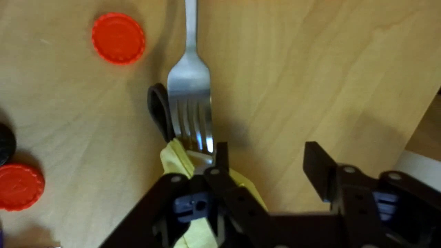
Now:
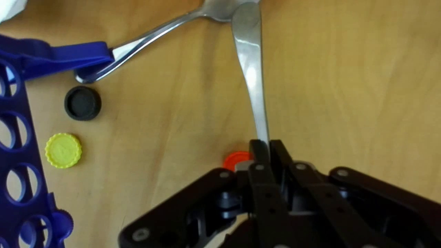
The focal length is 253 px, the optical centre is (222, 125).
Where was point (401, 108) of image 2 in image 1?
[326, 18]
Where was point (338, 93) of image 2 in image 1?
out of view
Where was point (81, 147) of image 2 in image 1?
out of view
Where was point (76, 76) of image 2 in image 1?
out of view
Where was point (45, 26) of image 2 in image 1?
out of view
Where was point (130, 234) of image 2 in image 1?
on the gripper
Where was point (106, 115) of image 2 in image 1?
out of view
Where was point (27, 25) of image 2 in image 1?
out of view
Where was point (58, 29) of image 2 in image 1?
out of view
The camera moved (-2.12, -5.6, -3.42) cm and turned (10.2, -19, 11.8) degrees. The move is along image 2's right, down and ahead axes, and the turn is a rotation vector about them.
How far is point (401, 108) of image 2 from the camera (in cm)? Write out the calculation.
In image 1: (326, 18)
Lens distortion: small
With the camera's turn undone = (326, 18) rotated by (-10.2, 19, -11.8) degrees = (406, 22)
Parallax in y = 22 - 108 = -86 px
Pixels from centre = 22 - 125 = -103 px
Depth = (focal length · move down - pixels from centre · move ahead) / parallax = (253 · (-5.6) - (-103) · (-3.42)) / (-86) = (-1416.8 - 352.26) / (-86) = -1769.06 / (-86) = 20.6 cm
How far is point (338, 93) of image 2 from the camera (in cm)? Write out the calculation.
In image 1: out of view, so can't triangulate
Depth ≈ 21.2 cm
